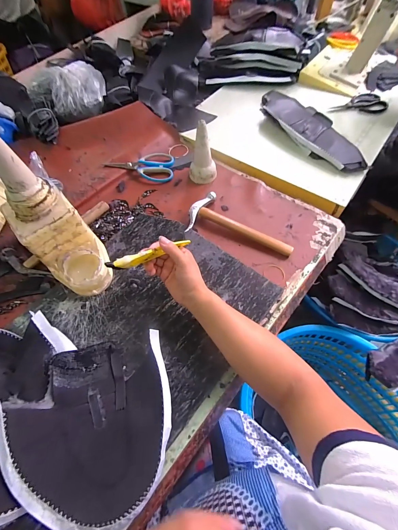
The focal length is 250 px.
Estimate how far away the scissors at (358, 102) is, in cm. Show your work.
Edge pixels: (330, 107), (386, 109)
Physical size across the line of sight ≈ 16.9 cm
Size in pixels = √((386 - 330)² + (109 - 107)²) = 56 px
Distance = focal length × physical size / size in pixels = 250 × 16.9 / 56 = 75.4 cm
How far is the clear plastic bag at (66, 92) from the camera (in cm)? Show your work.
Edge pixels: (28, 92), (105, 92)
Physical size across the line of sight ≈ 23.9 cm
Size in pixels = 105 - 28 = 77 px
Distance = focal length × physical size / size in pixels = 250 × 23.9 / 77 = 77.6 cm
